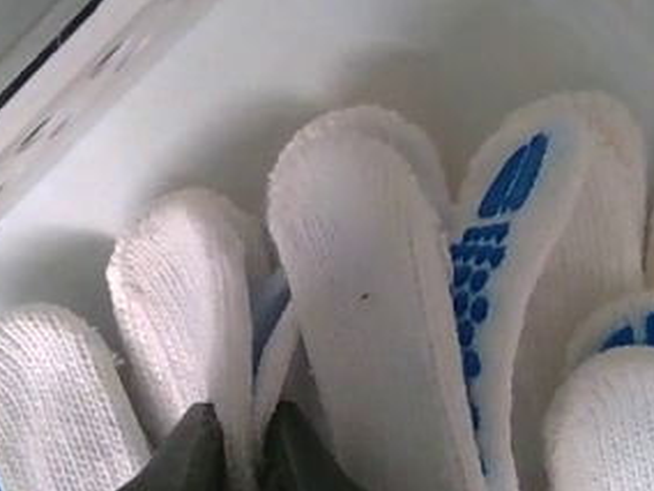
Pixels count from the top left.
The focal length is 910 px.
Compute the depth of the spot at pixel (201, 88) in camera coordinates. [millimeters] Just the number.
158
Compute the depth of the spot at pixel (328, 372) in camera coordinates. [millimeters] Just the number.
136
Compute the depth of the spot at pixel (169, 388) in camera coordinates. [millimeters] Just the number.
142
